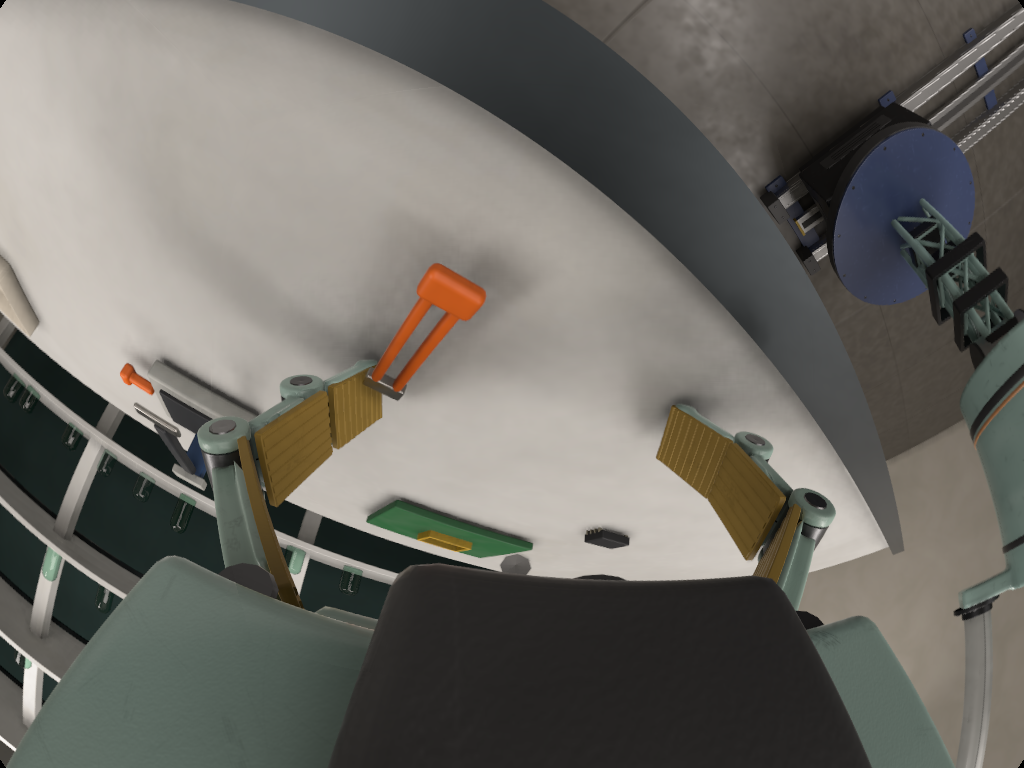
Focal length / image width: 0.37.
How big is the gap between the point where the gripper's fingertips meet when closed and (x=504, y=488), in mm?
135

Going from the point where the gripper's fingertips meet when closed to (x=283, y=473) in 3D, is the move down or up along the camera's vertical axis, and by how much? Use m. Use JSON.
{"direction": "down", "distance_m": 0.022}

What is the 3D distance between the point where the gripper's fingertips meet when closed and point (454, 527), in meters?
0.251

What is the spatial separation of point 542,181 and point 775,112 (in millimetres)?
965

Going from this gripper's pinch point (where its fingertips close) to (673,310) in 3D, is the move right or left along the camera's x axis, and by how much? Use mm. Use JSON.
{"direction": "right", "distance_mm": 57}

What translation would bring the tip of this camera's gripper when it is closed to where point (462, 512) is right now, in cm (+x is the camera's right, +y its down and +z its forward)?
(-6.0, 12.5, 18.5)

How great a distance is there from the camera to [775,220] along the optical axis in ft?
2.670

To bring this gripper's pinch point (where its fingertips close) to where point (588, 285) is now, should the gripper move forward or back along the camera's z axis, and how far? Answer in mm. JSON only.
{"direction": "back", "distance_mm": 65}

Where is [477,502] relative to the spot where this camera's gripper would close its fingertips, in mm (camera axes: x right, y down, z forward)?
(-41, 102, 150)

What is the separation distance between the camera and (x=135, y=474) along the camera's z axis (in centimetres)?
159.1

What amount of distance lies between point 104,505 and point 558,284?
3017 mm

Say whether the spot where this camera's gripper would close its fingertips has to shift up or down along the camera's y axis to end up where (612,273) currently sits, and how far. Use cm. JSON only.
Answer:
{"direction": "up", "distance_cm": 5.2}

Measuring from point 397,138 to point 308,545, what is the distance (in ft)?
4.580

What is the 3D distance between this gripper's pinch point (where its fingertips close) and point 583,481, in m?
0.111

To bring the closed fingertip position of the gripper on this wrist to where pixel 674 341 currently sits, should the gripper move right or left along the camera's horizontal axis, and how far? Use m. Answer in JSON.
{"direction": "right", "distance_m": 0.063}

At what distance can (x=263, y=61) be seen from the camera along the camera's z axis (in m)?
0.074

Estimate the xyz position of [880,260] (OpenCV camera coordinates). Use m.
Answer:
(0.860, -0.288, 0.564)

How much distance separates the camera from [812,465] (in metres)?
0.229

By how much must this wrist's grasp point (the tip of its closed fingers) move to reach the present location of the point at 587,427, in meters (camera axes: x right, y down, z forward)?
(0.037, 0.014, 0.015)

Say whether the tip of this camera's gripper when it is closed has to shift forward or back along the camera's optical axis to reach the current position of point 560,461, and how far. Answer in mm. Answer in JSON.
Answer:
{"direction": "forward", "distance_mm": 55}
